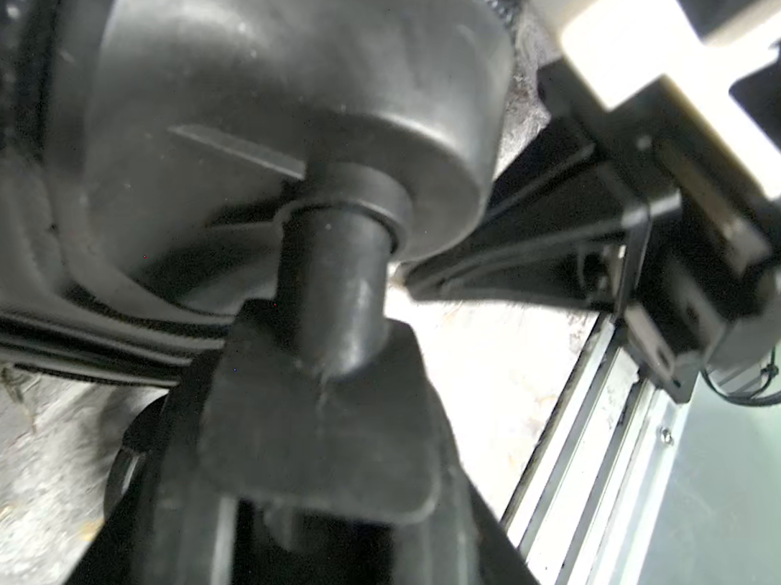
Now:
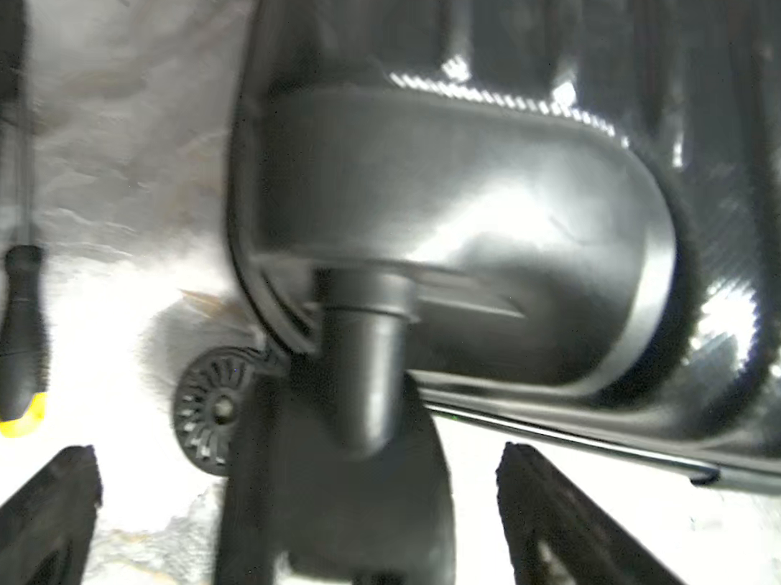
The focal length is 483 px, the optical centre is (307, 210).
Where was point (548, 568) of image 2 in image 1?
on the gripper
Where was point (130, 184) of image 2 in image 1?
out of view
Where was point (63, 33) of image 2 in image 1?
out of view
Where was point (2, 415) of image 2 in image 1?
out of view
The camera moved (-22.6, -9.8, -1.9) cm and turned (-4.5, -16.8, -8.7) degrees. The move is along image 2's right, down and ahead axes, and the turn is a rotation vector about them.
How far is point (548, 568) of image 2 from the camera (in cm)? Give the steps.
In image 1: it moves with the camera, so can't triangulate
Depth by eye ≈ 8.2 cm
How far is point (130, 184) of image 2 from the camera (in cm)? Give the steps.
In image 1: out of view, so can't triangulate
Depth by eye ≈ 28.4 cm
